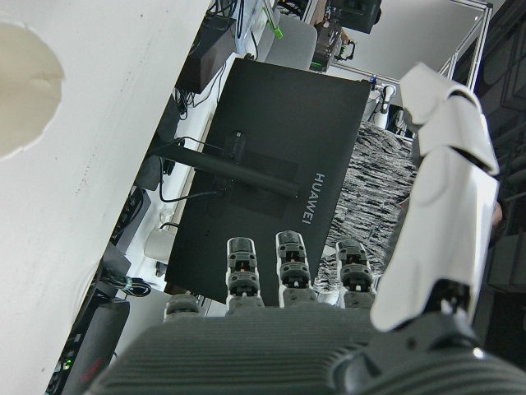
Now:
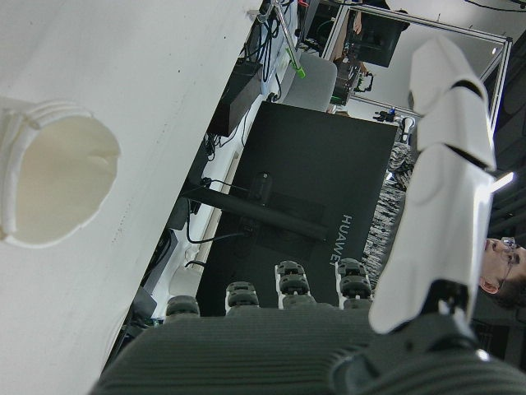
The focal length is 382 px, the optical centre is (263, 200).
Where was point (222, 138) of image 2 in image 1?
[195, 97]
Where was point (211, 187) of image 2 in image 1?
[184, 145]
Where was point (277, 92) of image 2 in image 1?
[254, 53]
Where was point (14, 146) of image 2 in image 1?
out of view
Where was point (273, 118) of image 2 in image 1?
[247, 75]
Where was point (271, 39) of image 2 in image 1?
out of view
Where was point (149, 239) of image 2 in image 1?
[117, 194]
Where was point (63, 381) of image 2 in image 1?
[31, 332]
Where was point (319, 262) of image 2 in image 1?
[292, 219]
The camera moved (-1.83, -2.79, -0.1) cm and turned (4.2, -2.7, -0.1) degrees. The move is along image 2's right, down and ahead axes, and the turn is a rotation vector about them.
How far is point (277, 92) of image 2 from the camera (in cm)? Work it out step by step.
Same point in image 1: (254, 53)
Lens distortion: small
Corrected for the turn = (254, 53) rotated by (-4.2, 2.7, 0.1) degrees = (272, 84)
Shift in y = 84 - 92 = -8 px, too small to triangulate
Estimated depth: about 137.9 cm
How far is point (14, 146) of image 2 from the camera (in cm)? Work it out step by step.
Same point in image 1: out of view, so can't triangulate
Estimated depth: about 16.4 cm
